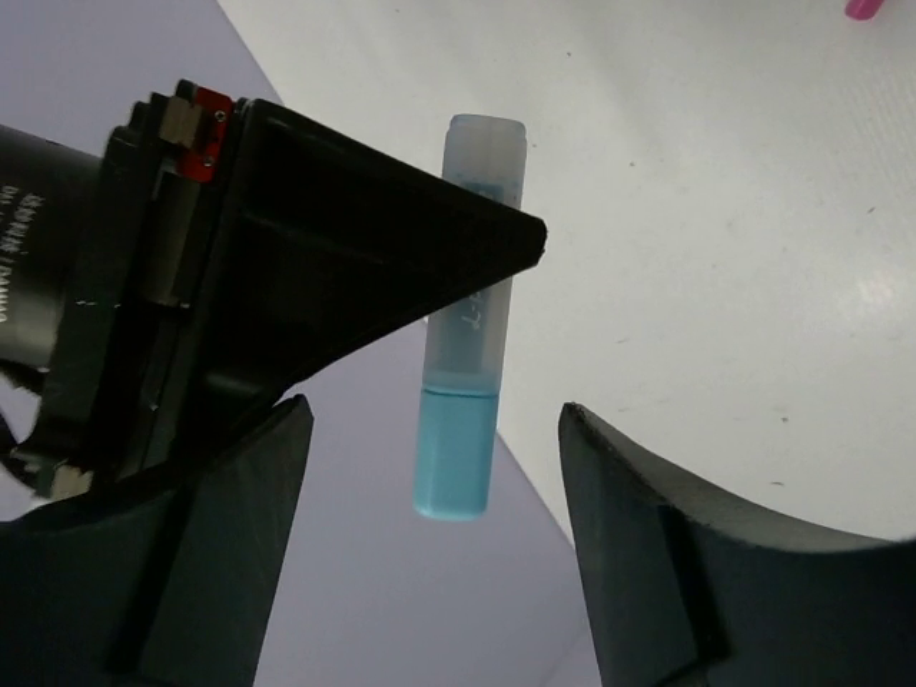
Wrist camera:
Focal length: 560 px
Gripper pointing at the blue cap with under 3 cm of offset from its axis? (yes/no)
Answer: yes
